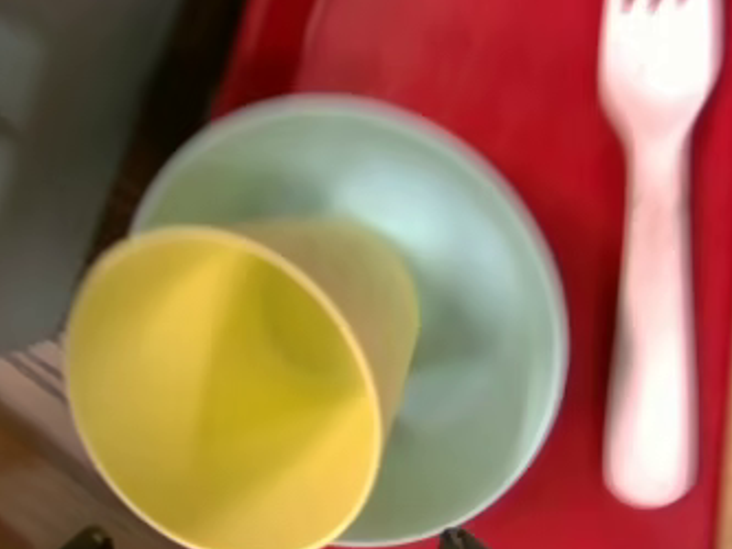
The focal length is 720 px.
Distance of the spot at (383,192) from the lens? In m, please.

approximately 0.212 metres

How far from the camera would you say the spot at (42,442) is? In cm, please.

approximately 28.2 centimetres

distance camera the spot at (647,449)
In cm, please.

approximately 20.8 centimetres

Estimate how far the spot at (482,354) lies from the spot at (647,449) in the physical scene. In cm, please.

approximately 5.1 centimetres

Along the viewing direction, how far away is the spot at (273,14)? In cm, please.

approximately 20.3 centimetres

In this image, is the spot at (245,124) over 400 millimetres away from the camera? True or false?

false

